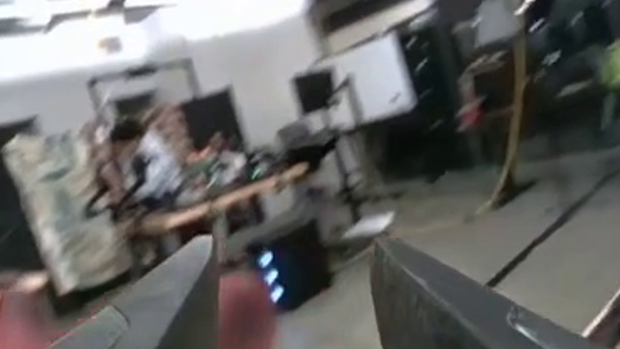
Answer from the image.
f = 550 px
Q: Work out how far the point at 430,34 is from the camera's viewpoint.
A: Roughly 513.8 centimetres from the viewpoint.
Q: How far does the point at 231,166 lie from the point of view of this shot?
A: About 425.8 centimetres.
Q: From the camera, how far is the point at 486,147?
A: 513.5 centimetres, roughly.
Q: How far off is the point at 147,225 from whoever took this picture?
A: Around 335.3 centimetres.
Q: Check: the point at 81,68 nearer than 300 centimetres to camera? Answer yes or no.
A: no
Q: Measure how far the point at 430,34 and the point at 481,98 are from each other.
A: roughly 81.4 centimetres
